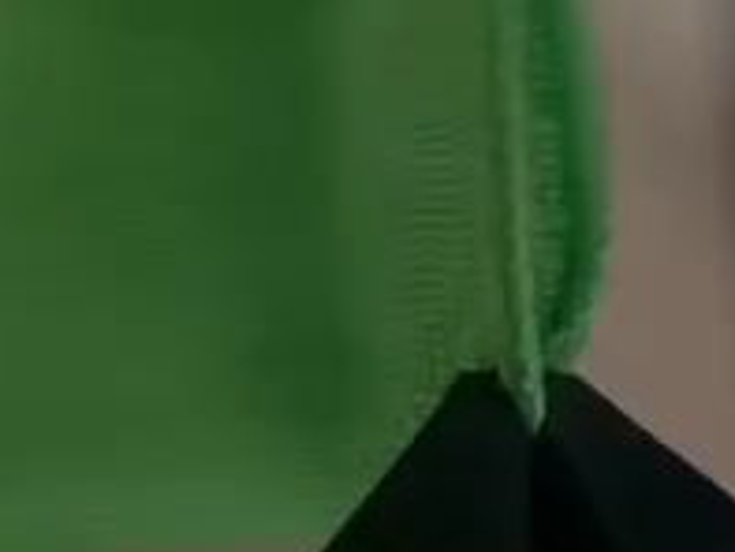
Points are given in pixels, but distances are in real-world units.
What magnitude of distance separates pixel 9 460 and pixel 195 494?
0.086 ft

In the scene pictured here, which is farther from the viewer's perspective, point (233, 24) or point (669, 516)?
point (233, 24)

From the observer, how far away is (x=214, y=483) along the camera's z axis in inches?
6.93

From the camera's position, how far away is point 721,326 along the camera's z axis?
1.017 feet

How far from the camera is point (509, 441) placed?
0.289 ft

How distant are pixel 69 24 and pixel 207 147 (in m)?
0.027

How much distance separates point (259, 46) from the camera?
0.188m

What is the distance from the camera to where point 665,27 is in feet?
1.043

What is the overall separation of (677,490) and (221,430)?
0.347 feet

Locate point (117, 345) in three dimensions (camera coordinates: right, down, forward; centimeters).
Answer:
(-3.6, 1.0, 17.7)

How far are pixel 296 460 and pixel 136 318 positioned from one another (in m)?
0.031

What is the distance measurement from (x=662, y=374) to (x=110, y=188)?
0.158 meters

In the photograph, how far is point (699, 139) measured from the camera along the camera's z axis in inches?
12.58

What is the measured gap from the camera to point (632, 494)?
7.9cm

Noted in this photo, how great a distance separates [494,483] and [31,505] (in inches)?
4.17

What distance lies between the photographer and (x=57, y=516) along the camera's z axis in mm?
171

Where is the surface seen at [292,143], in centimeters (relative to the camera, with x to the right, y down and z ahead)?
(-1.1, -2.0, 18.5)

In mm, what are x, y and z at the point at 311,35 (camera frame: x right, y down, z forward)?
(-9, -38, 189)

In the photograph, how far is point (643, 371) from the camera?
0.284 metres
